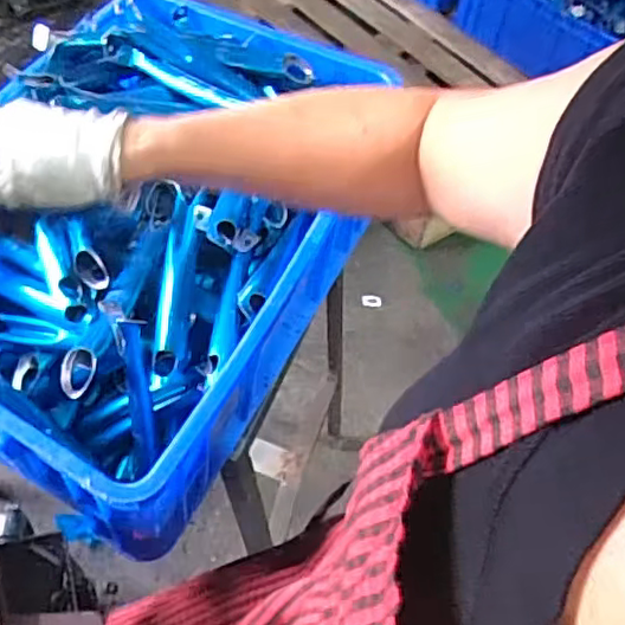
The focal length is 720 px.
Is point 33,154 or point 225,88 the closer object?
point 33,154

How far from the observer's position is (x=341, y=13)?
2.13 m

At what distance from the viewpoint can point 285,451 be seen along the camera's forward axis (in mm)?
1101

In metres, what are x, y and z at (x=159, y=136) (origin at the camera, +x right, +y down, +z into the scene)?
(-0.089, -0.102, 0.406)

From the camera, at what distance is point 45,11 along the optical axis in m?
2.08

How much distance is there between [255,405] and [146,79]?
351mm

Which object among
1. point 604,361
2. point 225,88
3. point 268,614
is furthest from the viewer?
point 225,88

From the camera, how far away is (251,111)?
1.383ft

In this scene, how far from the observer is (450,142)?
15.18 inches

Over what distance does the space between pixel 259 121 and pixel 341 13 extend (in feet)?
6.20

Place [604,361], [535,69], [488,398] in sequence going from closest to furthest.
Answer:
[604,361], [488,398], [535,69]

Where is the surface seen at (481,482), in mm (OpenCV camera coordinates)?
(54, 55, 245)

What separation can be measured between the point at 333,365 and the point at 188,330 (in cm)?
56.4

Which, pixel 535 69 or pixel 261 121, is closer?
pixel 261 121

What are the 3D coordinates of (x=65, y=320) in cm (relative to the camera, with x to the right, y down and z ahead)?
(-22.0, 0.7, 62.6)

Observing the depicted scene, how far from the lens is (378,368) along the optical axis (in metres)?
1.58

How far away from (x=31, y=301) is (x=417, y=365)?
1062mm

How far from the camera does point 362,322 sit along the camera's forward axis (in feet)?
5.21

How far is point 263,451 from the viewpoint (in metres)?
1.08

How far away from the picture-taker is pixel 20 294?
0.65m

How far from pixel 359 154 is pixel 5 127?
0.670ft

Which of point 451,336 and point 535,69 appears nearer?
point 451,336

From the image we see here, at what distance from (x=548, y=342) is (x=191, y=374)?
415 millimetres
